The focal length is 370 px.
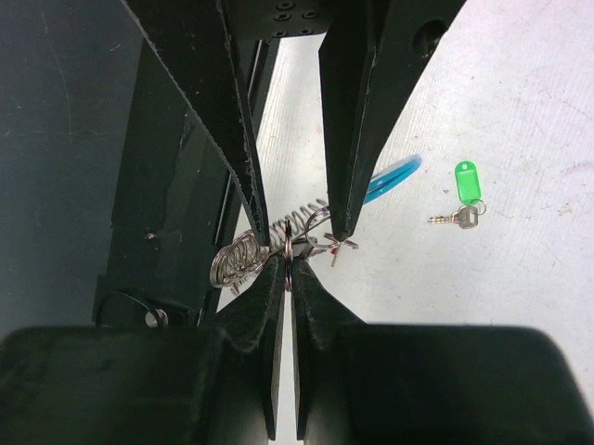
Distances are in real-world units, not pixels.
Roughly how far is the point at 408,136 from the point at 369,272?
0.523ft

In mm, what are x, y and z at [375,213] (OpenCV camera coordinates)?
(92, -9, 418)

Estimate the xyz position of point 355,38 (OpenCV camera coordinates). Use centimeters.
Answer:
(1.6, -4.7, 9.4)

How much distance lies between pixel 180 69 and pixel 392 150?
0.353m

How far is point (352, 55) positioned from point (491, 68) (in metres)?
0.365

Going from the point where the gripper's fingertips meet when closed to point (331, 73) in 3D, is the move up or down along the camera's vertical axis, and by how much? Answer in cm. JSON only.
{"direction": "up", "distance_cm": 6.7}

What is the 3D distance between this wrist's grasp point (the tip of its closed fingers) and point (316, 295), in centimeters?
5.0

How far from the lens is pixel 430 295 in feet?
1.380

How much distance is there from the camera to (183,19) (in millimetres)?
75

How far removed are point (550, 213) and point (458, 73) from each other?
0.183 m

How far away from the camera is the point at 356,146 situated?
111 mm

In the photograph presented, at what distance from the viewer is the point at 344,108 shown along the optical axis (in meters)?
0.111

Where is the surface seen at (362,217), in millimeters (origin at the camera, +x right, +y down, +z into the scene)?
(77, -4, 420)

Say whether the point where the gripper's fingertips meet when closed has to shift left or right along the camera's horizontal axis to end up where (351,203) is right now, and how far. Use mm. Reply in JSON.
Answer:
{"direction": "right", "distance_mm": 23}

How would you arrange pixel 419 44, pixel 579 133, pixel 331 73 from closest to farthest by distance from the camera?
pixel 419 44 → pixel 331 73 → pixel 579 133

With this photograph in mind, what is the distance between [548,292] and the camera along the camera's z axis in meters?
0.404

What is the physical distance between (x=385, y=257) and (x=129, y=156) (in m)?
0.331

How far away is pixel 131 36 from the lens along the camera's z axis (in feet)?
1.402

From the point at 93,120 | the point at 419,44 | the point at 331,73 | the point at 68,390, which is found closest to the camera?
the point at 68,390

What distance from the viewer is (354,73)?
0.099 metres

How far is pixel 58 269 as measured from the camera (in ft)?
1.560

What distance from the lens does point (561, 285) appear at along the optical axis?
15.82 inches

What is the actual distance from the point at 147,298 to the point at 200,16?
44.6 cm

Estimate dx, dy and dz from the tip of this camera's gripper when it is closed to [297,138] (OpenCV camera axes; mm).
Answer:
(6, -113, 270)

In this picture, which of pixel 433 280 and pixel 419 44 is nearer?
pixel 419 44

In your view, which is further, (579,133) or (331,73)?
(579,133)

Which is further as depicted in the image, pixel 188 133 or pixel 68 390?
pixel 188 133
